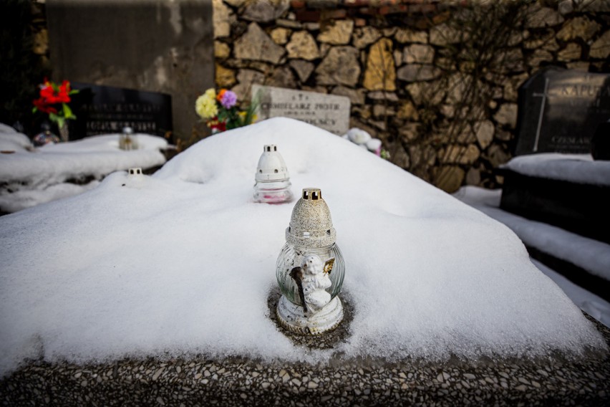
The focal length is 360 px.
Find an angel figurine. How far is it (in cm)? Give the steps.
Location: (313, 282)
Edges: (312, 254), (313, 314)
Size in the image = sqrt((313 - 312)^2 + (314 - 254)^2) = 60 px
Physical size: about 9.1 cm
Distance = focal length * physical size / size in the image = 360 * 9.1 / 60 = 54.6 cm
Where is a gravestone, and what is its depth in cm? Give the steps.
Location: (119, 111)
Edges: (73, 109), (171, 112)
Size in the image = sqrt((171 - 73)^2 + (112 - 109)^2) = 98 px
Physical size: about 64.0 cm
Distance = focal length * physical size / size in the image = 360 * 64.0 / 98 = 235.1 cm
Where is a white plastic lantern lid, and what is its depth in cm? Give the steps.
Location: (311, 221)
Edges: (311, 188), (311, 246)
Size in the image = 246 - 188 = 58 px
Physical size: about 9.2 cm
Distance = focal length * physical size / size in the image = 360 * 9.2 / 58 = 57.1 cm
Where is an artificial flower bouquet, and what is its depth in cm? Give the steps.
Location: (223, 110)
Edges: (195, 102), (255, 120)
Size in the image = sqrt((255 - 195)^2 + (120 - 102)^2) = 63 px
Physical size: about 31.3 cm
Distance = focal length * physical size / size in the image = 360 * 31.3 / 63 = 178.9 cm
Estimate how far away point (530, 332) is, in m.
0.570
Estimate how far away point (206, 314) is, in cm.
57.4
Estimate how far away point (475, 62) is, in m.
2.444
